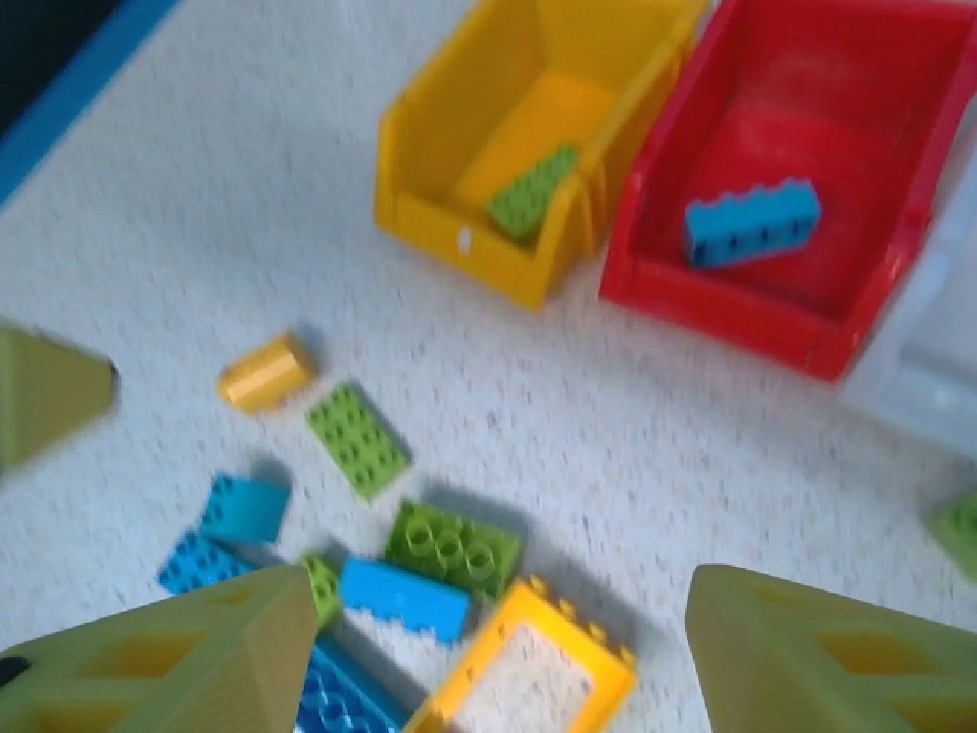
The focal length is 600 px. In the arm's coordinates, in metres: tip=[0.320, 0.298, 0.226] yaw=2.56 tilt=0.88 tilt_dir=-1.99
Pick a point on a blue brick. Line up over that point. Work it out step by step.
Blue brick: at (246, 510)
Where the gripper would land: (580, 614)
Offset right in the image ≈ -0.173 m
Offset up in the image ≈ 0.052 m
Image right, in the arm's axes = (cos(yaw), sin(yaw)) = (cos(2.56), sin(2.56)) = (-0.836, 0.549)
Image up, in the arm's axes = (-sin(yaw), cos(yaw)) = (-0.549, -0.836)
Move = offset right · image right + offset up · image up = -0.173 · (-0.836, 0.549) + 0.052 · (-0.549, -0.836) = (0.116, -0.138) m
Goal = tip + move = (0.320, 0.298) + (0.116, -0.138) = (0.436, 0.160) m
Length of the move = √(0.116² + (-0.138)²) = 0.180 m
Lined up already (within 0.02 m)? 0.180 ≥ 0.02, so no
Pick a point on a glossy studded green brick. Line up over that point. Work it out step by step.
Glossy studded green brick: at (443, 545)
Where the gripper would land: (580, 614)
Offset right in the image ≈ -0.066 m
Offset up in the image ≈ 0.032 m
Image right, in the arm's axes = (cos(yaw), sin(yaw)) = (cos(2.56), sin(2.56)) = (-0.836, 0.549)
Image up, in the arm's axes = (-sin(yaw), cos(yaw)) = (-0.549, -0.836)
Move = offset right · image right + offset up · image up = -0.066 · (-0.836, 0.549) + 0.032 · (-0.549, -0.836) = (0.038, -0.063) m
Goal = tip + move = (0.320, 0.298) + (0.038, -0.063) = (0.358, 0.235) m
Length of the move = √(0.038² + (-0.063)²) = 0.074 m
Lined up already (within 0.02 m)? 0.074 ≥ 0.02, so no
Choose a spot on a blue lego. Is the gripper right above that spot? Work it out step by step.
Blue lego: at (765, 222)
Where the gripper would land: (580, 614)
Offset right in the image ≈ 0.105 m
Offset up in the image ≈ 0.183 m
Image right, in the arm's axes = (cos(yaw), sin(yaw)) = (cos(2.56), sin(2.56)) = (-0.836, 0.549)
Image up, in the arm's axes = (-sin(yaw), cos(yaw)) = (-0.549, -0.836)
Move = offset right · image right + offset up · image up = 0.105 · (-0.836, 0.549) + 0.183 · (-0.549, -0.836) = (-0.188, -0.095) m
Goal = tip + move = (0.320, 0.298) + (-0.188, -0.095) = (0.132, 0.203) m
Length of the move = √((-0.188)² + (-0.095)²) = 0.211 m
Lined up (within 0.02 m)? 0.211 ≥ 0.02, so no
